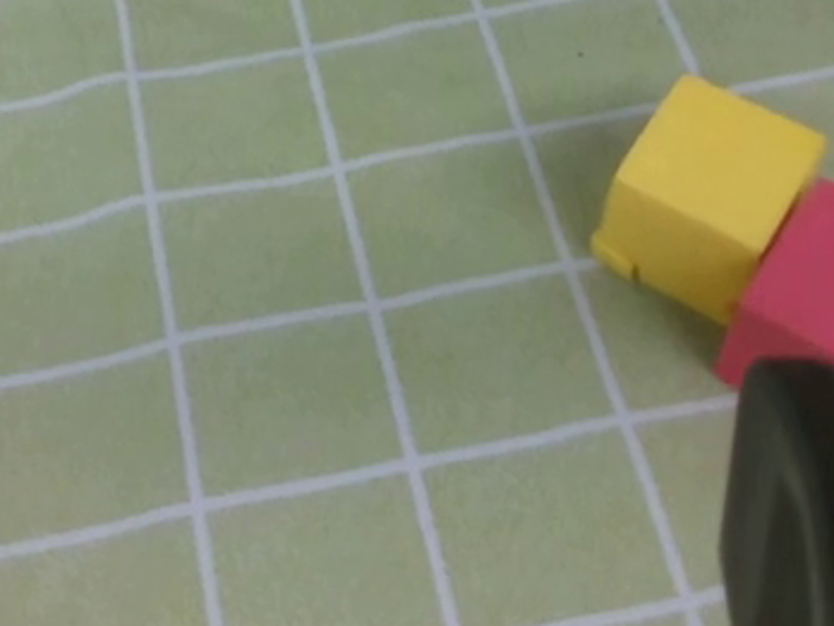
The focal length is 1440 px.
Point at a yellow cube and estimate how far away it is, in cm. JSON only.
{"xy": [717, 171], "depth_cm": 32.2}
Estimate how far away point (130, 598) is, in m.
0.312
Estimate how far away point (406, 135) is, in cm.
37.8
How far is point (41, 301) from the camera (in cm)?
35.7
